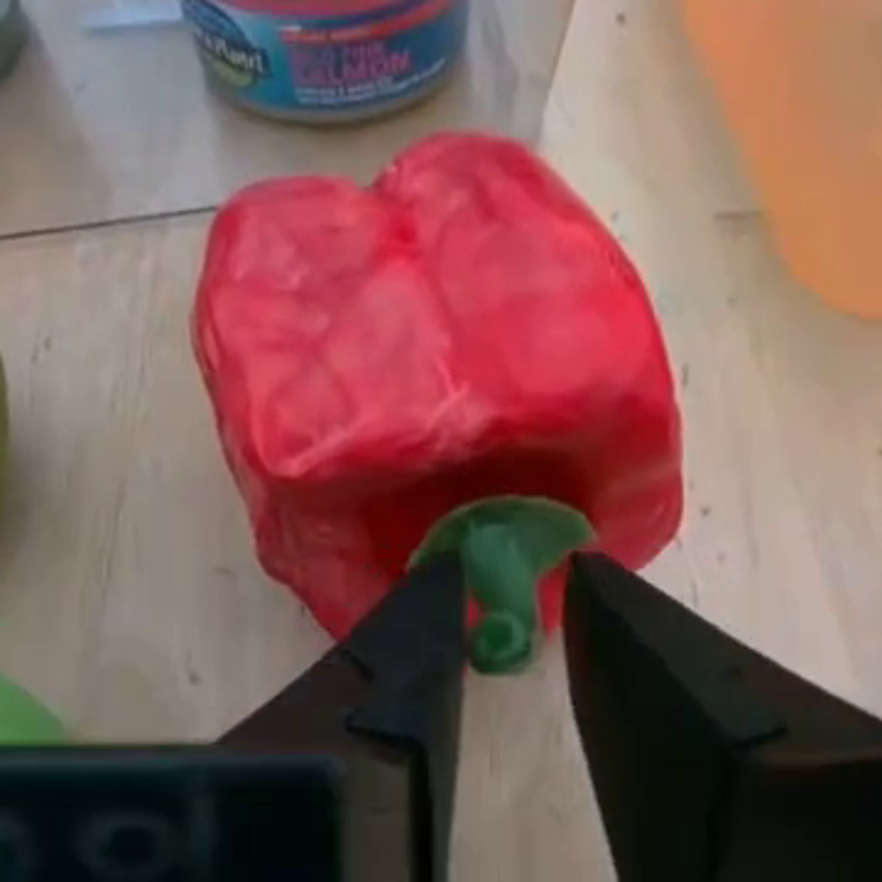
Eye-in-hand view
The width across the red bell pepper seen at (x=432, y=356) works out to 6 cm.
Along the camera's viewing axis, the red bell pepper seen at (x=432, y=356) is 10 cm out.
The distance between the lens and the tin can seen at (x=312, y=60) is 19 cm.
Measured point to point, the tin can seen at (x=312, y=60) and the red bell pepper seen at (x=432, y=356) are 13 cm apart.
